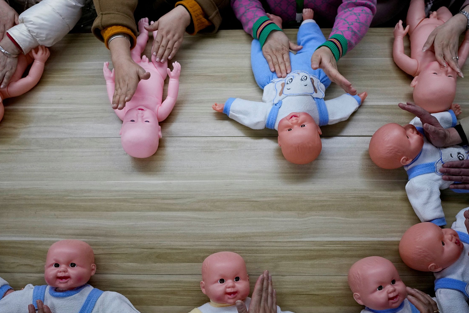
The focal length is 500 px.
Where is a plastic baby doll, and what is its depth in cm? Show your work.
Pixel: (293, 98)
Edge pixels: (289, 161), (304, 9)
Span in the image = √((304 - 289)² + (161 - 9)²) = 153 px
Physical span ≈ 38.1 cm
Distance = focal length × physical span / span in the image = 500 × 38.1 / 153 = 124.5 cm
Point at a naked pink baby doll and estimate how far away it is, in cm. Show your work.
Pixel: (145, 100)
Edge pixels: (140, 157), (146, 18)
Span in the image = √((146 - 140)² + (157 - 18)²) = 139 px
Physical span ≈ 34.9 cm
Distance = focal length × physical span / span in the image = 500 × 34.9 / 139 = 125.5 cm
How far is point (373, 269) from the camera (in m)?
1.07
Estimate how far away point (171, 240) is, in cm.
120.5
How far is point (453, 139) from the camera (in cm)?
119.3
